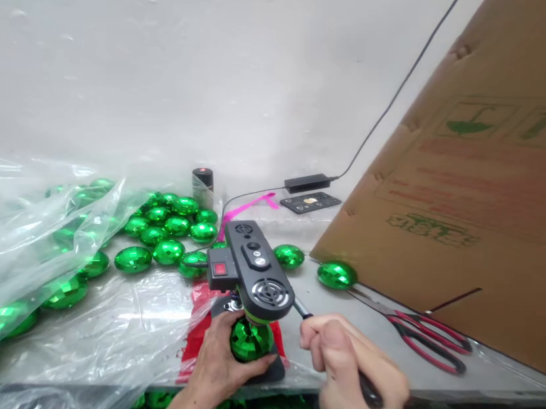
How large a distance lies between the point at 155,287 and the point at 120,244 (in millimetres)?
203

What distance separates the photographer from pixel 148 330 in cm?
30.8

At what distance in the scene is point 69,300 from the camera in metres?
0.281

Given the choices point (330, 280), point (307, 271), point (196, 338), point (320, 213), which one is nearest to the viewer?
point (196, 338)

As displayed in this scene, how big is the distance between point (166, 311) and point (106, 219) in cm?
25.3

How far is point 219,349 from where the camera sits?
261 mm

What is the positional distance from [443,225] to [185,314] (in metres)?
0.474

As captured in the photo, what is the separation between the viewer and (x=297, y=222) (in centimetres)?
51.0

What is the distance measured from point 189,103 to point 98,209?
0.466m

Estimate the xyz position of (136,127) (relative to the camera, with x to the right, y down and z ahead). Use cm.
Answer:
(-40.1, -30.5, 54.4)

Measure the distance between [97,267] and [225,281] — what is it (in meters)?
0.356

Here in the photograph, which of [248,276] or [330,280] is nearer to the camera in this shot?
[248,276]

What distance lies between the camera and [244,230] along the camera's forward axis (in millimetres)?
281

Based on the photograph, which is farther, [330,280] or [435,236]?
[330,280]

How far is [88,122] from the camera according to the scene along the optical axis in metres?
0.503

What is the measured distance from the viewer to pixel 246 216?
48.8cm

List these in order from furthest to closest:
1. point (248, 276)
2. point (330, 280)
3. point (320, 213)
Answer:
point (320, 213), point (330, 280), point (248, 276)

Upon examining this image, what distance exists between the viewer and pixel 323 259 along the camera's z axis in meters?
0.527

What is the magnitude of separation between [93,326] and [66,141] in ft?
2.158

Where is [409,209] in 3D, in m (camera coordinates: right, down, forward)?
(0.213, 0.011, 0.392)

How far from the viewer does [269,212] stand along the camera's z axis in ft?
1.698

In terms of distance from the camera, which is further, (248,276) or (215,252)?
(215,252)

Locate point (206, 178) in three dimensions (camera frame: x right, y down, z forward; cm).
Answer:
(-18.7, -9.7, 55.3)
